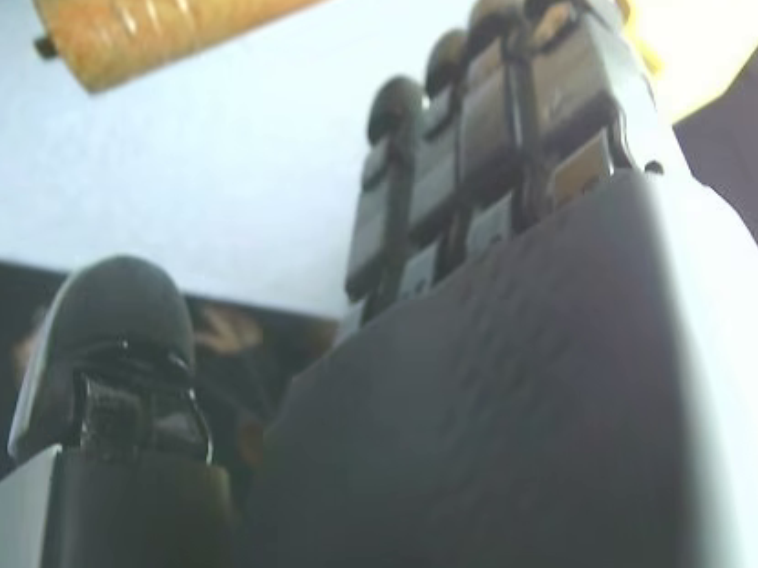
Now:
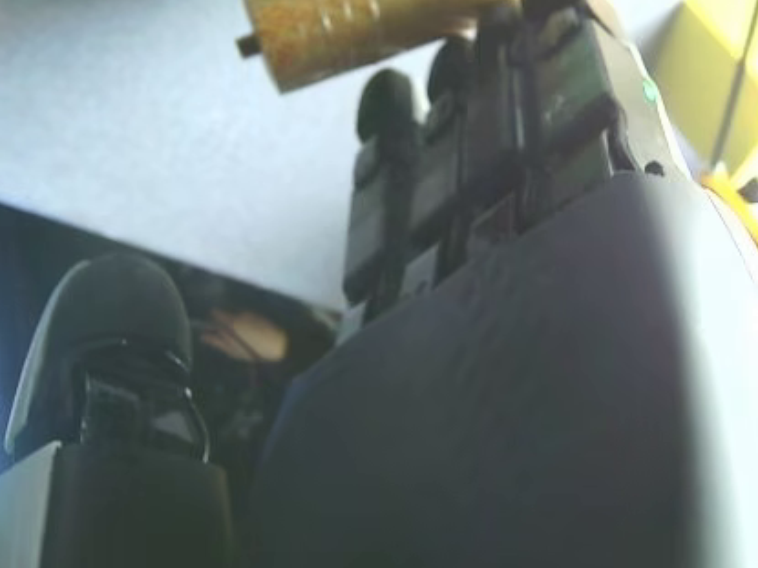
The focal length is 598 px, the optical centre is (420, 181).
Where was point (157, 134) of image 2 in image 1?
[8, 144]
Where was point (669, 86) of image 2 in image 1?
hidden
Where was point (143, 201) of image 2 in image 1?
[8, 216]
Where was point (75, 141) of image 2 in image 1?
out of view
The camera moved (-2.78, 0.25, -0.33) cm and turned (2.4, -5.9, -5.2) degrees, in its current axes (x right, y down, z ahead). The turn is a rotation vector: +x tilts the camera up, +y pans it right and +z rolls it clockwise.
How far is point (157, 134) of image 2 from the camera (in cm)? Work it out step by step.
In image 1: (8, 144)
Lens distortion: small
With the camera's turn undone = (8, 144) rotated by (-2.4, 5.9, 5.2) degrees = (98, 138)
Parallax in x = 98 - 157 = -59 px
Pixels from centre = 98 - 420 = -322 px
Depth = (focal length × move right - pixels from centre × move ahead) / parallax = (598 × (-2.78) - (-322) × (-0.33)) / (-59) = (-1662.44 - 106.26) / (-59) = -1768.7 / (-59) = 30.0 cm
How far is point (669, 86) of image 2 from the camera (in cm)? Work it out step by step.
In image 1: hidden, so can't triangulate
Depth ≈ 42.7 cm
